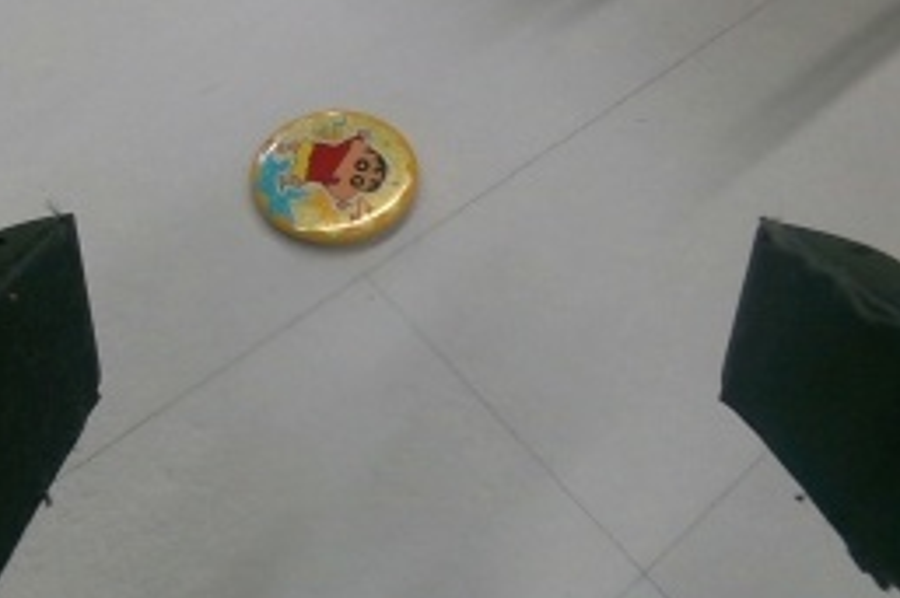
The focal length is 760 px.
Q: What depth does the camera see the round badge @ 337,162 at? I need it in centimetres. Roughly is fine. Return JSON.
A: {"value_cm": 20}
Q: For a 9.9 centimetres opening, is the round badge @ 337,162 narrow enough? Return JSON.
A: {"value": true}
